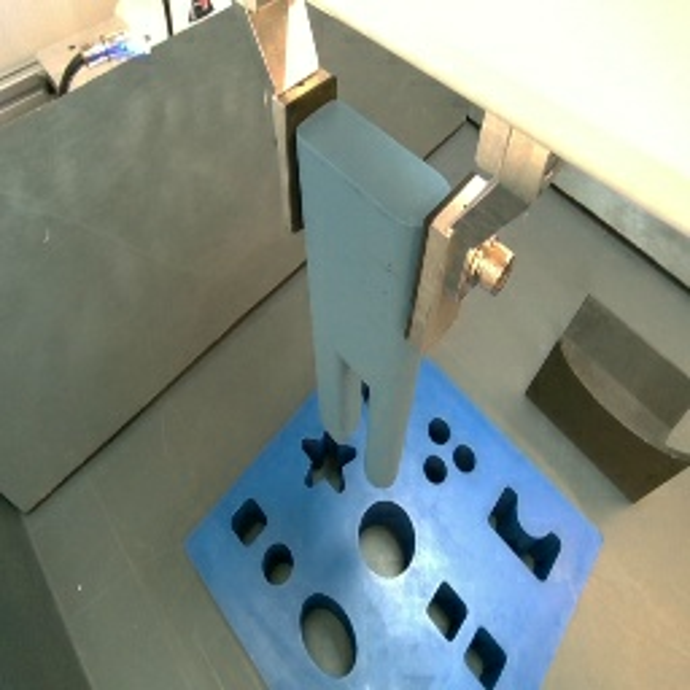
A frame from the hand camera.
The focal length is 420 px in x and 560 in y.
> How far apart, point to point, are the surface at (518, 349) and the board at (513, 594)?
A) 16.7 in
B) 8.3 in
B) 8.3 in
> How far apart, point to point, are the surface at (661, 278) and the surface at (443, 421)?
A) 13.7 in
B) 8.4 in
A) 13.7 in
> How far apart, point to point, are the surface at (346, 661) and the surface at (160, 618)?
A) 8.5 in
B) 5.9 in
B) 5.9 in
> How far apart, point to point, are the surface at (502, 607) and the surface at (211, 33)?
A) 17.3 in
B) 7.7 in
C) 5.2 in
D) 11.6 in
A) 17.3 in
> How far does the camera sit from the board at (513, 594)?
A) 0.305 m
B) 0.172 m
A) 0.305 m
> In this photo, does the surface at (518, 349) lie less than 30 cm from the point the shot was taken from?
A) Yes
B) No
B) No
